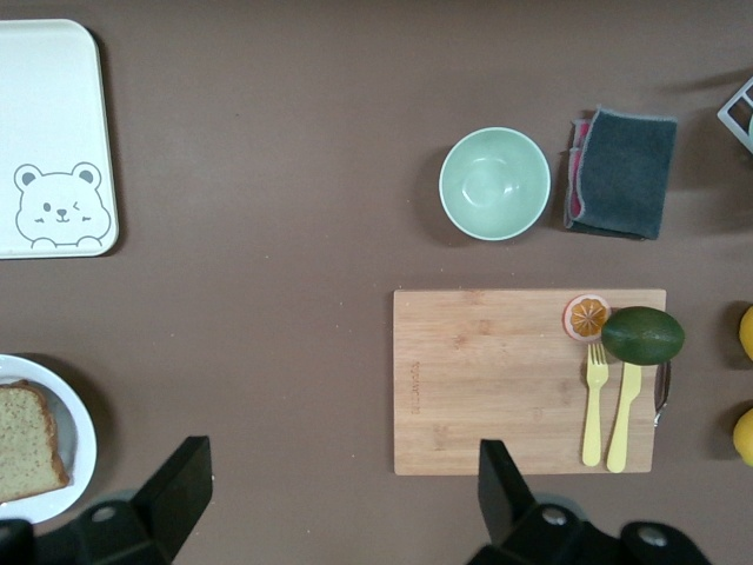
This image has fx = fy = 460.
Question: Would you say the blue bowl is wider than 0.08 m?
a: Yes
b: No
Answer: a

Question: How far is the plate at <77, 440> from me, looking through this camera?
a: 1.90 m
b: 0.57 m
c: 1.04 m
d: 3.47 m
Answer: b

Question: How much distance lies between the plate at <77, 440> and the cutting board at <490, 367>, point to point?
a: 0.53 m
b: 0.25 m
Answer: a

Question: The blue bowl — depth?
a: 0.27 m
b: 0.14 m
c: 0.53 m
d: 1.02 m
Answer: c

